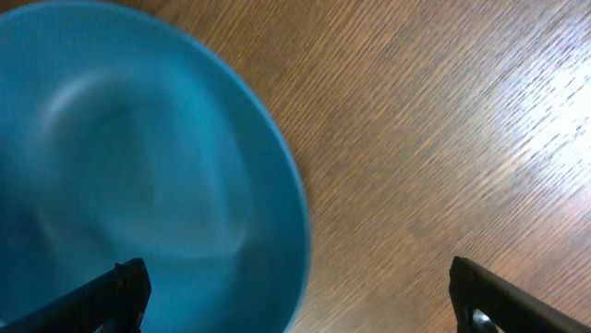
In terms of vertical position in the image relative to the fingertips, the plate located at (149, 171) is further up.
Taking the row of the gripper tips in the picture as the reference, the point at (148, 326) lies below it.
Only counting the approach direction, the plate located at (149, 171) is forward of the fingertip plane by 3.7 inches.
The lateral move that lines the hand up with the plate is 3.5 inches to the left.
